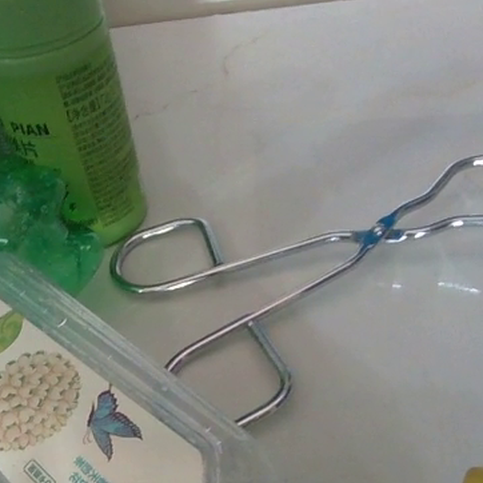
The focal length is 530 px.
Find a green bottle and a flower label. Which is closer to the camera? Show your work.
Green bottle: pixel (56, 104), depth ≈ 18.0 cm
Flower label: pixel (75, 438), depth ≈ 11.2 cm
Depths: 11.2 < 18.0
Answer: flower label
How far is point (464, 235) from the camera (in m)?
0.21
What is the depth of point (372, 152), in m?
0.25
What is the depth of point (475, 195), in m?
0.23
